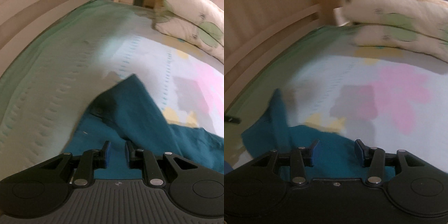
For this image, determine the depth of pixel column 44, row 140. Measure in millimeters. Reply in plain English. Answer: I'd estimate 277 millimeters.
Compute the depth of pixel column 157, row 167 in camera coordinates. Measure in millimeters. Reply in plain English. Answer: Its depth is about 71 millimeters.
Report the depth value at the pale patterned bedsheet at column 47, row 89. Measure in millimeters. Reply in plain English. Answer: About 352 millimeters from the camera.
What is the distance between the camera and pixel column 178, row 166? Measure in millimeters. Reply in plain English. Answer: Somewhere near 68 millimeters.
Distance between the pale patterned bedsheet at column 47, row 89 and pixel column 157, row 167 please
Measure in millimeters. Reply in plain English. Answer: About 374 millimeters apart.
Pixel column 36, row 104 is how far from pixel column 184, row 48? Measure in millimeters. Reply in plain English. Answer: About 665 millimeters apart.
